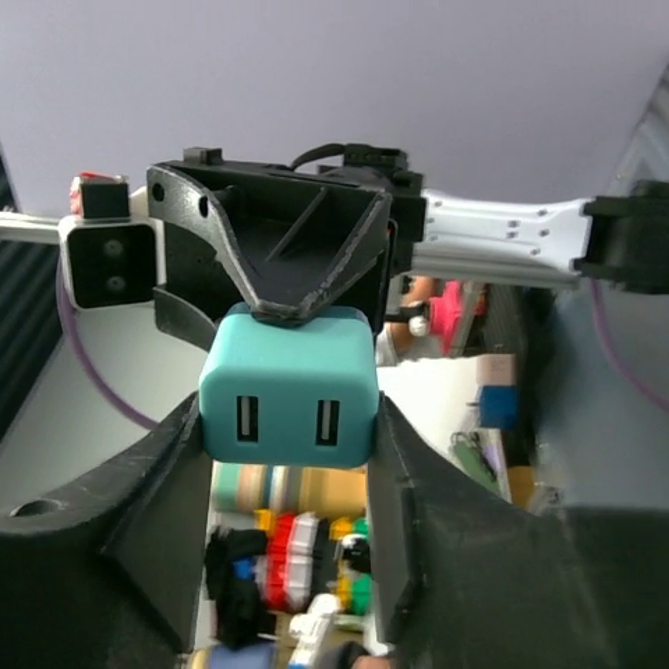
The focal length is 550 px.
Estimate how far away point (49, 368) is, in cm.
353.0
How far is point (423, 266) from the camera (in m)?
0.829
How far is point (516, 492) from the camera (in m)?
1.076
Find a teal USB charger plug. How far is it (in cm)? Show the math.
Position in the image: (287, 393)
Edge pixels: (200, 383), (377, 388)
Size in the image = sqrt((377 - 200)^2 + (388 - 383)^2) = 177 px
True size ≈ 3.8 cm
Distance from the camera = focal length * true size / size in the image = 550 * 3.8 / 177 = 11.8 cm
